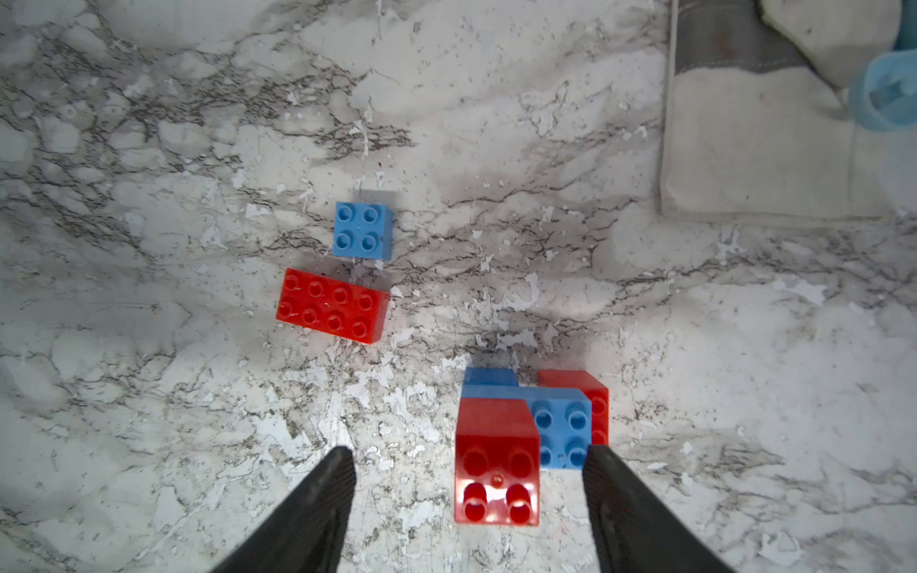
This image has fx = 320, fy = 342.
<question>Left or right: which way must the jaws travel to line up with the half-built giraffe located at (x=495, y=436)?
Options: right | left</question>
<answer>right</answer>
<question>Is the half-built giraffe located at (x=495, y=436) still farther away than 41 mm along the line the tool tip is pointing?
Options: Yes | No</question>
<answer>No</answer>
